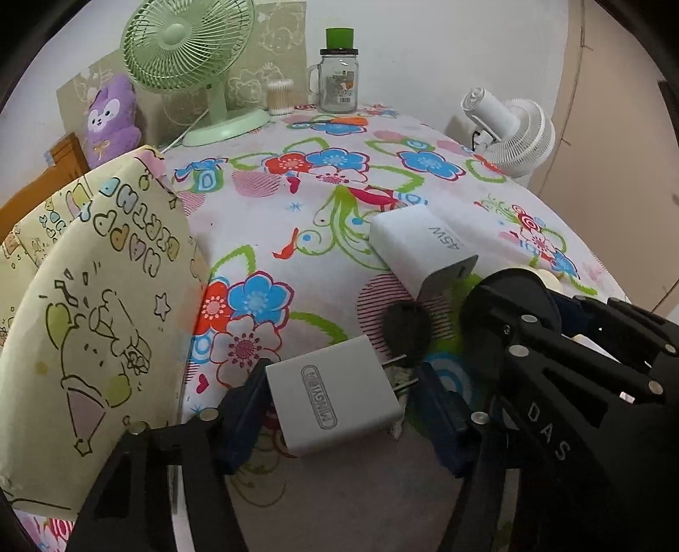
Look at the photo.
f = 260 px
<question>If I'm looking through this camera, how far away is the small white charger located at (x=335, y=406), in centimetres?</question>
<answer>About 9.0 centimetres.</answer>
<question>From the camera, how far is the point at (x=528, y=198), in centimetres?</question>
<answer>About 24.3 centimetres.</answer>
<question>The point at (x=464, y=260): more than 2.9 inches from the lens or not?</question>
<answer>Yes.</answer>
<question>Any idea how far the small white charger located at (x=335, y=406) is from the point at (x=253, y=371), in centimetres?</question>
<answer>About 3.6 centimetres.</answer>
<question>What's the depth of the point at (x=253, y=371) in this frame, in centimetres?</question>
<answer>About 10.0 centimetres.</answer>
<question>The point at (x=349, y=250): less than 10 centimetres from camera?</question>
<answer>No.</answer>
